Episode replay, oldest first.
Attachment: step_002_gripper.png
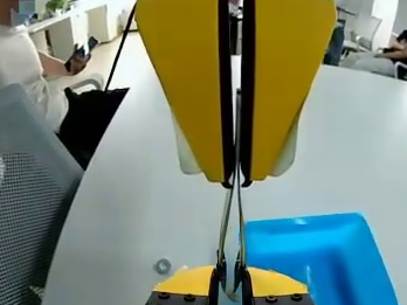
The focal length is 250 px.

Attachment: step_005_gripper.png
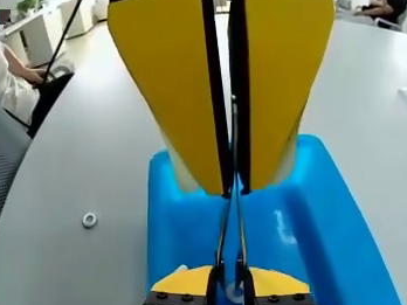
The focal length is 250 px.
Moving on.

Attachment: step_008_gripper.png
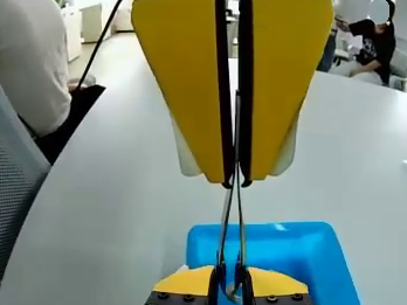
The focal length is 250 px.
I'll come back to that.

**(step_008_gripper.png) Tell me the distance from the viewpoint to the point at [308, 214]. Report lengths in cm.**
25.8 cm from the camera.

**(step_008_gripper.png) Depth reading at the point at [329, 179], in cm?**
I'd estimate 30.6 cm.

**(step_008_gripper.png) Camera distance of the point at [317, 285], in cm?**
Maybe 17.8 cm.

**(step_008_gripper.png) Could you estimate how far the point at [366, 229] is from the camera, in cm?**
23.8 cm.

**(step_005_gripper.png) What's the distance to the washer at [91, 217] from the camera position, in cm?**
It's 19.3 cm away.

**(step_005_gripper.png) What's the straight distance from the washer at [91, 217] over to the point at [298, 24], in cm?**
It comes to 20.7 cm.

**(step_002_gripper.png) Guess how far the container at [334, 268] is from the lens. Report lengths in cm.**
20.2 cm, roughly.

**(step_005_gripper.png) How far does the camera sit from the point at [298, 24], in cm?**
Approximately 4.3 cm.

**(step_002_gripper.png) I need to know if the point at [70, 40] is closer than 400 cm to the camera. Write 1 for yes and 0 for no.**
1

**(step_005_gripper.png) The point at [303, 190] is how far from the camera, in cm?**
Depth: 18.4 cm.

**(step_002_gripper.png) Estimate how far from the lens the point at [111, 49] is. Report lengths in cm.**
About 324.5 cm from the camera.

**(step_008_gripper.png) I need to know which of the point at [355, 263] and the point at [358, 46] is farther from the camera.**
Probably the point at [358, 46].

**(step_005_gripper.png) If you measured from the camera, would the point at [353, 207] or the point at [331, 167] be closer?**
It's the point at [353, 207].

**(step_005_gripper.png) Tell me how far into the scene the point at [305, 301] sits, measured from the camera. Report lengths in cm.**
It's about 6.9 cm away.

